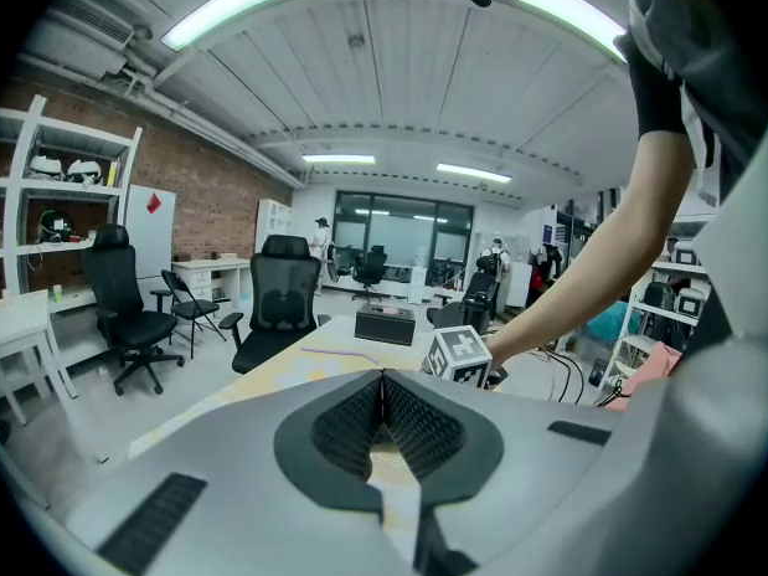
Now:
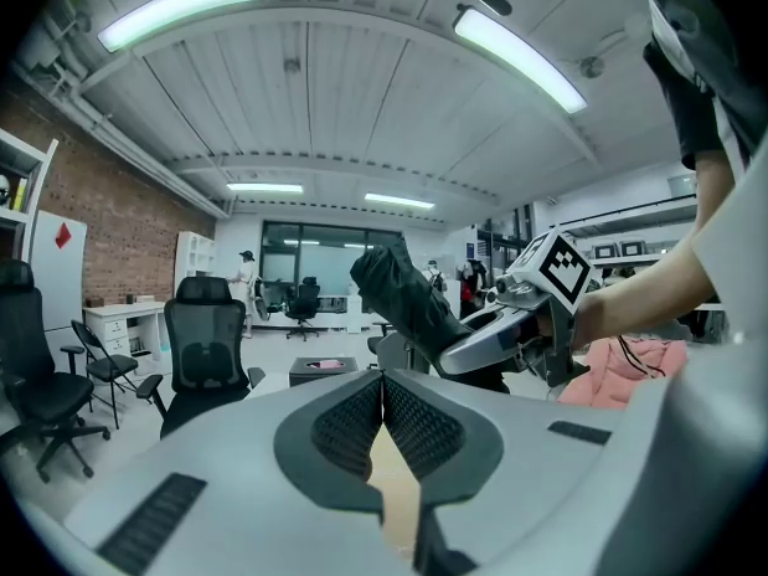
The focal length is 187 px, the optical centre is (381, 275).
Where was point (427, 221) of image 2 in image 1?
[502, 196]
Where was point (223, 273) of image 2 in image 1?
[301, 235]
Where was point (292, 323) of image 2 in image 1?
[358, 286]
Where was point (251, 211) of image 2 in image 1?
[325, 181]
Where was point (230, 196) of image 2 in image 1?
[305, 167]
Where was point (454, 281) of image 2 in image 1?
[525, 264]
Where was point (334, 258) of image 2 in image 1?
[403, 229]
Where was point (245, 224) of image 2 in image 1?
[319, 193]
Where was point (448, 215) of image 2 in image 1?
[525, 191]
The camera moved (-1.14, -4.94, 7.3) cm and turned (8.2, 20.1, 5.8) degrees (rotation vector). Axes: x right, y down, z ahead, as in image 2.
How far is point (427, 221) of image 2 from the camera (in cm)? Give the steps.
Match in image 1: (502, 196)
Lens distortion: too large to triangulate
Estimated depth ~ 511.2 cm
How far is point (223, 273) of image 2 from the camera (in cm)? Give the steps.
Match in image 1: (301, 235)
Lens distortion: too large to triangulate
Estimated depth ~ 360.9 cm
